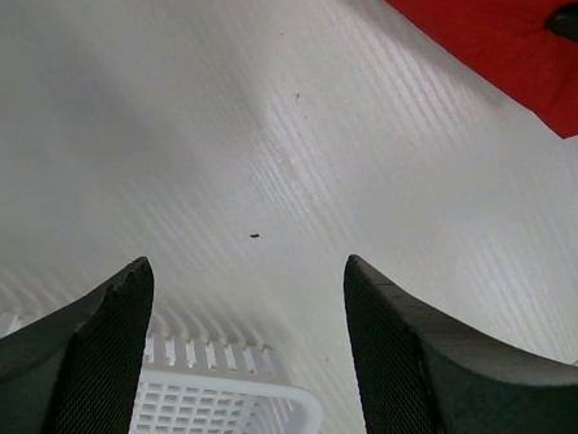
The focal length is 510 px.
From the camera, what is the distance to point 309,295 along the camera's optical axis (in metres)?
0.253

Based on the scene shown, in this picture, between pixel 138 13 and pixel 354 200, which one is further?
pixel 354 200

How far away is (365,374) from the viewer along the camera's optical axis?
4.91 inches

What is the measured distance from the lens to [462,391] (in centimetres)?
6.8

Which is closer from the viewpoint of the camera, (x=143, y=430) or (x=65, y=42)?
(x=65, y=42)

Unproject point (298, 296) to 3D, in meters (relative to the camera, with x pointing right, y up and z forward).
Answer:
(0.004, -0.039, 0.252)

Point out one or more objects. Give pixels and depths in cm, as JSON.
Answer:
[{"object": "tray", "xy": [208, 425], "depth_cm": 27.4}]

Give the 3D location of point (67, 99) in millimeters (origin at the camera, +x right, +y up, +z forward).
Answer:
(-85, 45, 188)

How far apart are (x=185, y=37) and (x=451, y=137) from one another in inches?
4.90

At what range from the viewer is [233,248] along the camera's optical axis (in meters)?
0.233

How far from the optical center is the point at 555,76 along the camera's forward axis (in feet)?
0.669

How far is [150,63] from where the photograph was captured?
19.0 centimetres

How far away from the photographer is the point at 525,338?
0.984ft

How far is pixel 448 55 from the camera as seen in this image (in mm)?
216

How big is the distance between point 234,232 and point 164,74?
76mm

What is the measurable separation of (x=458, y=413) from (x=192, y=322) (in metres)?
0.190

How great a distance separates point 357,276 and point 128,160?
0.117 m

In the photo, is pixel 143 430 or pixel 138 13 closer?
pixel 138 13
